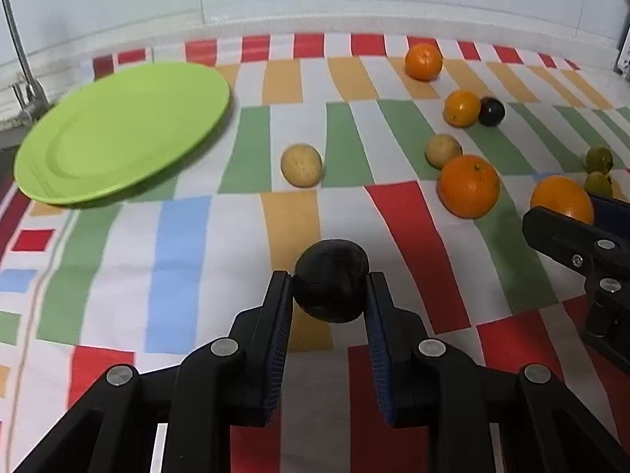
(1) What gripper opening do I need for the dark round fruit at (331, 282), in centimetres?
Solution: 2.5 cm
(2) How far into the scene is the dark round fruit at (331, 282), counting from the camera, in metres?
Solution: 0.111 m
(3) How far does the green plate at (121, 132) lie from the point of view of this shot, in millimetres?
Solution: 277 mm
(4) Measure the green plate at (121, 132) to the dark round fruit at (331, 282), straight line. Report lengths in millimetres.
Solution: 264 mm
